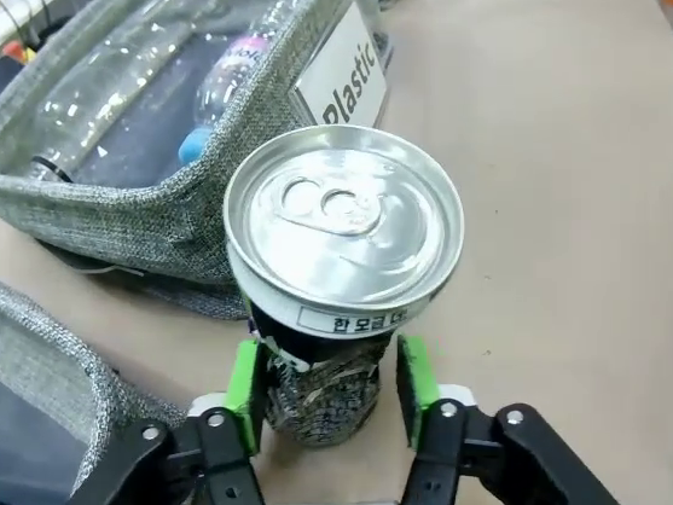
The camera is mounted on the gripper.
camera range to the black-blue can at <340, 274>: 10 cm
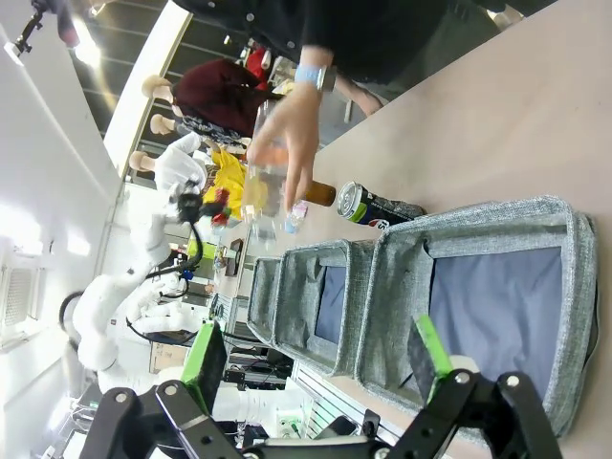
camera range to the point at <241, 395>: 96 cm
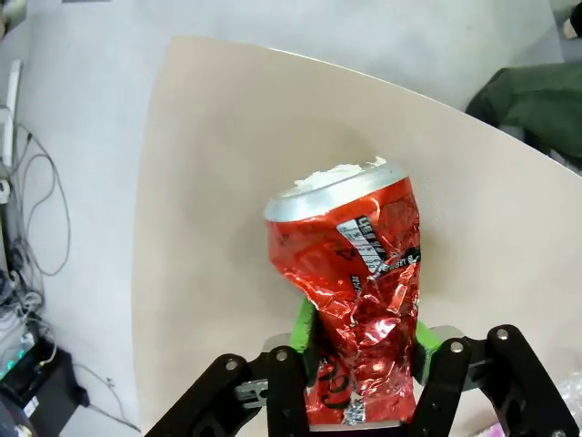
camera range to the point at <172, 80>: 13 cm
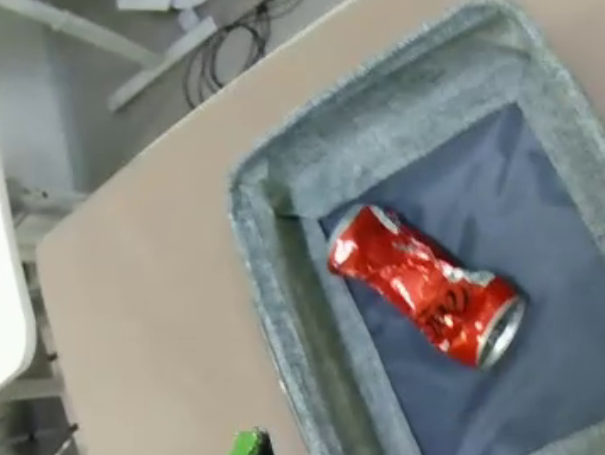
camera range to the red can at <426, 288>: 36 cm
